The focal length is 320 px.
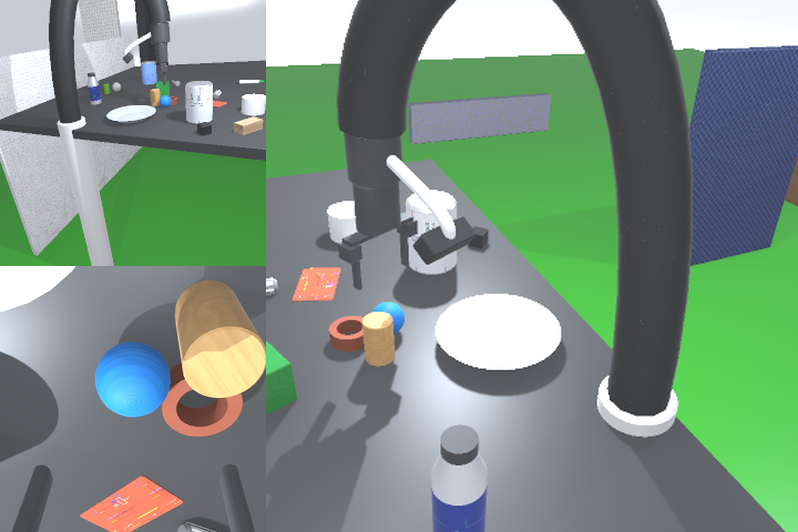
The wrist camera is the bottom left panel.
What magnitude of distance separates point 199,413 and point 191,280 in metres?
0.09

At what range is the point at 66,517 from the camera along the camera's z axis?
12.27 inches

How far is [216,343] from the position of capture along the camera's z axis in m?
0.13

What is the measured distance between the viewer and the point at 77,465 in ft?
0.87

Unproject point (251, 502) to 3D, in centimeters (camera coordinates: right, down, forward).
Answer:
(10.8, 9.5, 28.8)

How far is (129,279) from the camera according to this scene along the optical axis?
169 mm

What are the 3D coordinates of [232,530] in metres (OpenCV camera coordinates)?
(0.034, 0.045, 0.109)

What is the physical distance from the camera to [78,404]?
223mm

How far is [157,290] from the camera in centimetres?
17.2

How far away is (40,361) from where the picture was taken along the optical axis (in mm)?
203

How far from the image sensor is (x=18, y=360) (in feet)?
0.67

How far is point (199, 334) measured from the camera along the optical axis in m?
0.13

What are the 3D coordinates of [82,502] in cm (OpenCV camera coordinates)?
(-4.6, 9.4, 29.5)
